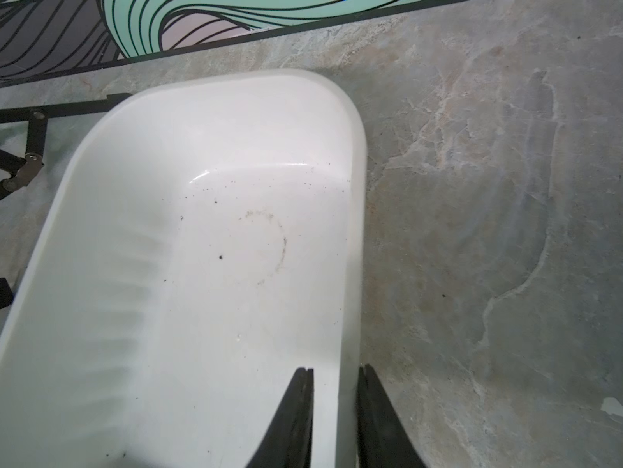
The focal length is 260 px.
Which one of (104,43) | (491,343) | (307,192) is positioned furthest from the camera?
(104,43)

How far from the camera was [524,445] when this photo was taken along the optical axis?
12.2 cm

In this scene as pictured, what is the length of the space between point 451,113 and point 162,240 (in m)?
0.221

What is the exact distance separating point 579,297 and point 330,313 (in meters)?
0.134

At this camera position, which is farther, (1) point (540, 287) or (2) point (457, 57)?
(2) point (457, 57)

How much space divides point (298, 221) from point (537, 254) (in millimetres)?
142

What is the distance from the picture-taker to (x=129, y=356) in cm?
17.9

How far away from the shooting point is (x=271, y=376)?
0.508 ft

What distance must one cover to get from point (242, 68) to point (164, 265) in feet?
0.567

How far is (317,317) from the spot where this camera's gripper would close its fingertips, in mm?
61

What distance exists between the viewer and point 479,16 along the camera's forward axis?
19.0 centimetres

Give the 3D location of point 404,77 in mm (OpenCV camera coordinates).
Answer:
(70, -109, 191)

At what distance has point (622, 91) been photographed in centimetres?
14.9

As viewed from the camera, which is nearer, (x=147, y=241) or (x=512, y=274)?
(x=512, y=274)

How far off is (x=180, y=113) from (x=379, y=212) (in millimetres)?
142

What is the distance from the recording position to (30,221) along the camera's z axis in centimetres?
24.8

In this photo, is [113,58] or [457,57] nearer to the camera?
[457,57]

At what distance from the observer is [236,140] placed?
0.186 meters

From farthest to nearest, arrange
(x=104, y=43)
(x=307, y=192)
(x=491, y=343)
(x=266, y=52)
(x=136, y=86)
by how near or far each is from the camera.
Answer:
(x=104, y=43)
(x=136, y=86)
(x=266, y=52)
(x=307, y=192)
(x=491, y=343)

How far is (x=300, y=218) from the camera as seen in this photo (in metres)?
0.176

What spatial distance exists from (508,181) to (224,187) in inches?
7.51

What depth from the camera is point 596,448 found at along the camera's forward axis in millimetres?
115

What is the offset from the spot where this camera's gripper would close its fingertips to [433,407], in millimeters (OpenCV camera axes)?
(58, 36, 41)

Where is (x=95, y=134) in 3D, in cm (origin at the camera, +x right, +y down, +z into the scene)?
(-13.2, -5.7, 16.9)

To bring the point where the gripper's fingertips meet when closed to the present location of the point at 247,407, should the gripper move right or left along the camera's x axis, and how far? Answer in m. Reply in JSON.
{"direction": "left", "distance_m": 0.043}

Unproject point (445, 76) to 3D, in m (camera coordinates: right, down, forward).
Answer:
(0.097, -0.106, 0.183)

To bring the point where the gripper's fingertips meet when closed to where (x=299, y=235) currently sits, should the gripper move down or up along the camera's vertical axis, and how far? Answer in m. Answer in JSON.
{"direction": "up", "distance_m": 0.049}
